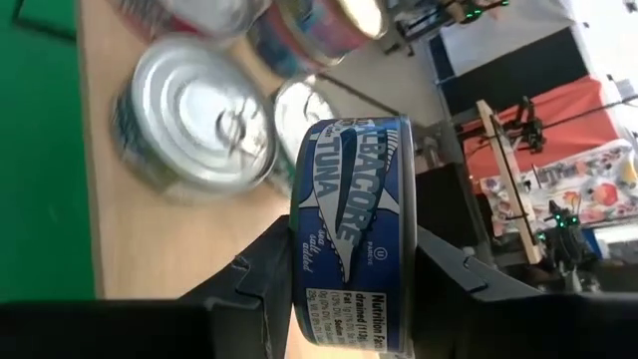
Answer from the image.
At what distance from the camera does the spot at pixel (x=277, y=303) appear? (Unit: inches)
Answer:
2.9 in
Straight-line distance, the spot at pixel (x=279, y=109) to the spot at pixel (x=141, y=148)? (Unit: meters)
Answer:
0.092 m
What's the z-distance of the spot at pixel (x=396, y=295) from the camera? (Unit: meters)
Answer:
0.082 m
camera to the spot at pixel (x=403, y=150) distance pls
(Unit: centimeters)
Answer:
8.8 cm
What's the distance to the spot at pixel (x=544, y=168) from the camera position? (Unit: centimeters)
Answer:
377.8 cm
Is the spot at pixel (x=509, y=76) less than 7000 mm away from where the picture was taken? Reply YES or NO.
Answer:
YES
